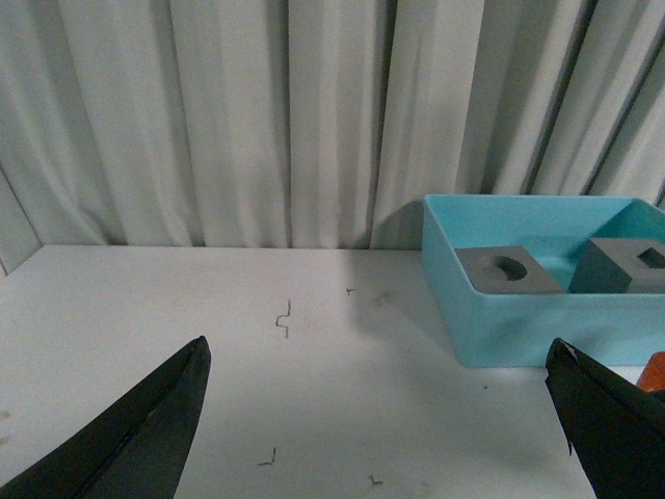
the box at column 495, row 330 distance along gripper axis = 0.24 m
the box at column 495, row 330 lateral displacement = Right 0.15 m
